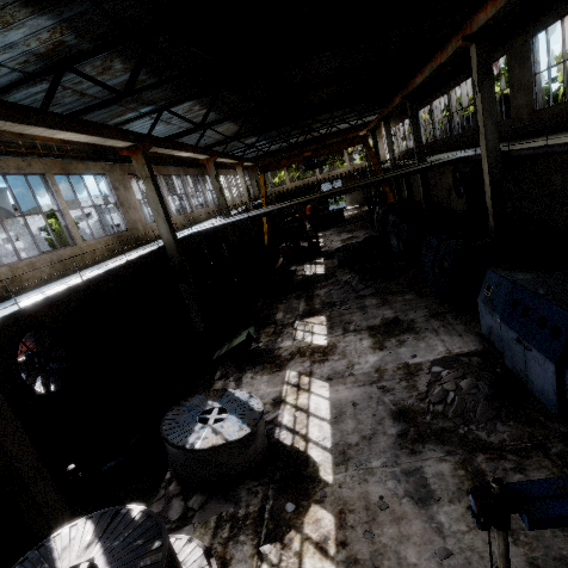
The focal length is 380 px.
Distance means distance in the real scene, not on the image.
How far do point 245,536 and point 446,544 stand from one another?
301 centimetres

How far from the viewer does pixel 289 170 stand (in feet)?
221

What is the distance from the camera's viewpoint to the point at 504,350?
326 inches

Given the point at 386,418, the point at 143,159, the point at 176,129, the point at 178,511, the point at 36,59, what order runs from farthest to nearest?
the point at 176,129 > the point at 143,159 > the point at 36,59 > the point at 386,418 > the point at 178,511

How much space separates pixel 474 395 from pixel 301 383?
4.32m

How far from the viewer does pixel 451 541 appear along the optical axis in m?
4.85

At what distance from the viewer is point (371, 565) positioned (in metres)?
4.83

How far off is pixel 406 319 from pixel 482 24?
919cm

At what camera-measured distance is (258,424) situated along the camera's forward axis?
722 centimetres

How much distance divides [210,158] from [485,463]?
2255cm

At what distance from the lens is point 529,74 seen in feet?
51.1

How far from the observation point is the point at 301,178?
66.6 metres

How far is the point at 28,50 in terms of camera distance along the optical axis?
31.9 ft

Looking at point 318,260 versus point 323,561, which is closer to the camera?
point 323,561

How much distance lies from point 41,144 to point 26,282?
5.36m

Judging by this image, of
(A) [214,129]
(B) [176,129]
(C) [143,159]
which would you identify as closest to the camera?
(C) [143,159]

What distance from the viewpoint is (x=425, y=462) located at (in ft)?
20.6

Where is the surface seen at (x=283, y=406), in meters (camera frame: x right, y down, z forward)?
(-0.01, 3.02, 9.19)

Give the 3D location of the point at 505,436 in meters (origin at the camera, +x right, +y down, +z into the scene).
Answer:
(3.81, 2.63, 6.37)

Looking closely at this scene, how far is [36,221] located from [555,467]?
222 ft

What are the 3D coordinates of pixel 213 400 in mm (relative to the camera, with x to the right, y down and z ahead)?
(-1553, 2562, 8205)

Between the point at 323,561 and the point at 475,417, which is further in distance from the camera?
the point at 475,417

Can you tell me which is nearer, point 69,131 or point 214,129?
point 69,131
